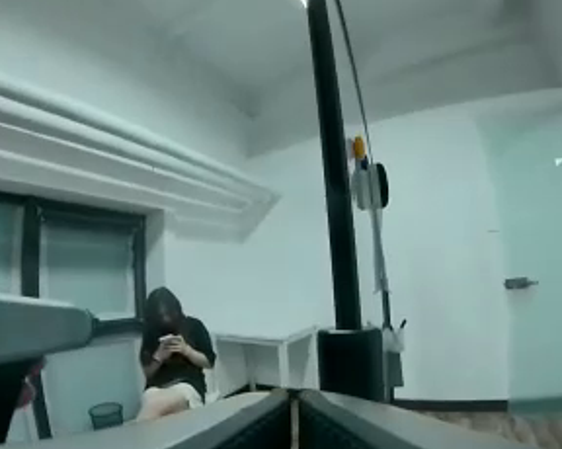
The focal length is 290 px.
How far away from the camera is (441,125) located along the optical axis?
7.291 ft

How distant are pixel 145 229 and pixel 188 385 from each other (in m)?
1.391

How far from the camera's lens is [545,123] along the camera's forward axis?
1.768 m

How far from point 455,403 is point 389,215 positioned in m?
1.630

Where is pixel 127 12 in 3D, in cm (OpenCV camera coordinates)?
(-131.3, -182.6, 209.1)

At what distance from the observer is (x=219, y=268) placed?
2813 mm

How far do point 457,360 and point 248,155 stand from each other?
285.5 centimetres

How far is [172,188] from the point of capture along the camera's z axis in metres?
2.447

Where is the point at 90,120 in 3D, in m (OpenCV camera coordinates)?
(-1.009, -0.564, 1.385)

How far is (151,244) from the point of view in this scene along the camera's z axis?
2.340m

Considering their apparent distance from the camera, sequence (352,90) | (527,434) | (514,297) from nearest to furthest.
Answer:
(527,434), (514,297), (352,90)

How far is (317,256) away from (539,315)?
188.2 cm

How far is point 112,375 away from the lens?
1957 millimetres

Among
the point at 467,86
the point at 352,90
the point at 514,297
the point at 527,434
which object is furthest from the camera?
the point at 352,90

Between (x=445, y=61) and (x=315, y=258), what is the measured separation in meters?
2.195

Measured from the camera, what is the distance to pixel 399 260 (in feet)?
7.475

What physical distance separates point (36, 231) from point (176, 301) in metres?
1.123

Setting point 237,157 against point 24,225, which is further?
point 237,157

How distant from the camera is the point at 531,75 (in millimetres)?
1885

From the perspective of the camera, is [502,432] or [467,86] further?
[467,86]

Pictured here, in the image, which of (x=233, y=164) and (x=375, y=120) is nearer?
(x=375, y=120)

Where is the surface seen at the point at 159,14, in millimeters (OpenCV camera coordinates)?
(-1057, -1824, 2179)

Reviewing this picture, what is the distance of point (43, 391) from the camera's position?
1510 mm
